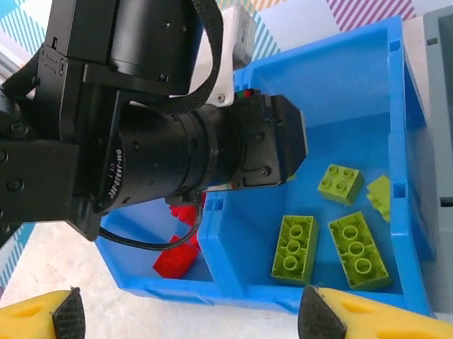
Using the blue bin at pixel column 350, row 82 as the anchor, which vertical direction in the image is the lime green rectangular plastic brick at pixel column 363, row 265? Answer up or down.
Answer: down
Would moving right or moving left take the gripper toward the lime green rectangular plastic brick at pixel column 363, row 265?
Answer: right
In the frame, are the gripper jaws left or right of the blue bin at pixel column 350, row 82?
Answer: left
